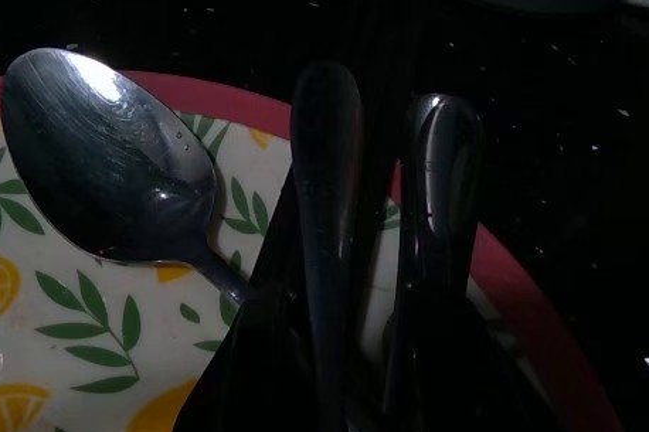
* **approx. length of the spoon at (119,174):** 74 millimetres
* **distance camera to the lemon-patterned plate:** 120 millimetres
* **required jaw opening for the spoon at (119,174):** 39 millimetres
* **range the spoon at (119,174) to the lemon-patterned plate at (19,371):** 49 millimetres
